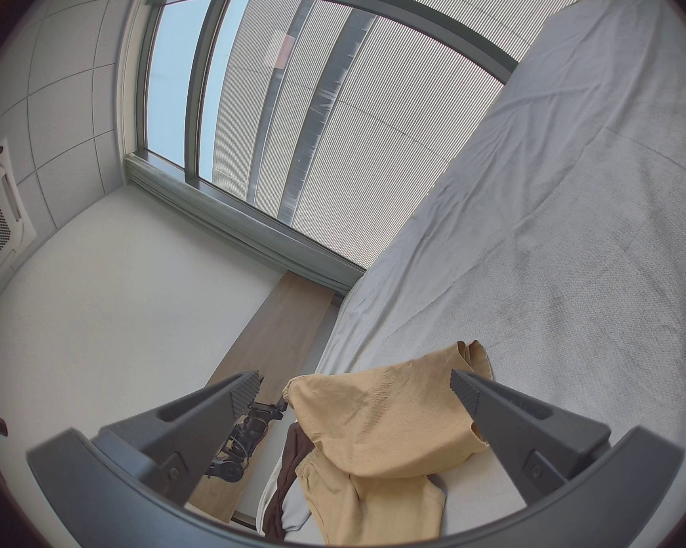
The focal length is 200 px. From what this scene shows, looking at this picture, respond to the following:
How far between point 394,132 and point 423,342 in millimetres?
963

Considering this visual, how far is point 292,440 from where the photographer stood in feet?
1.739

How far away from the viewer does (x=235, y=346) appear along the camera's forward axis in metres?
1.046

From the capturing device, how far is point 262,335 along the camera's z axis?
44.95 inches

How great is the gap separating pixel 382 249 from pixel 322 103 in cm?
90.5

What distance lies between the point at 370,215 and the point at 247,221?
2.730 feet

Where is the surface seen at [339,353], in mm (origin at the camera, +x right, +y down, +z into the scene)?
(-18, 336, 835)

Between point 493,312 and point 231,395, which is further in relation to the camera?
point 493,312

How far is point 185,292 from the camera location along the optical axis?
115.5cm

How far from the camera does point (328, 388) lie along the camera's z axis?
376mm

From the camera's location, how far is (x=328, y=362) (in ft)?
2.971

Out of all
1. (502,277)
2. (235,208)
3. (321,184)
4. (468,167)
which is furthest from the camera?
(235,208)

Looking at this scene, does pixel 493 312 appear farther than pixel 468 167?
No

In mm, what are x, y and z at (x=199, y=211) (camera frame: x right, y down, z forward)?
(-1098, -472, 1351)

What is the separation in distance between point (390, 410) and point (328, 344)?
3.021ft

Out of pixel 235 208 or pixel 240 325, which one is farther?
pixel 235 208

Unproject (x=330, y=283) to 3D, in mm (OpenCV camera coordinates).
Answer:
(-86, 70, 1456)

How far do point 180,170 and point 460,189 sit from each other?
214.5 cm

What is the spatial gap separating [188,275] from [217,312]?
1.216 feet

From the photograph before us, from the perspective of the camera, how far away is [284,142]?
3.478 ft

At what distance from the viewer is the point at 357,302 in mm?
1058

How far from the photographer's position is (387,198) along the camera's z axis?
1077 mm

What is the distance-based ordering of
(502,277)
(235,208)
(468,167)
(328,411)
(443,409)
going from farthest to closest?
1. (235,208)
2. (468,167)
3. (328,411)
4. (502,277)
5. (443,409)
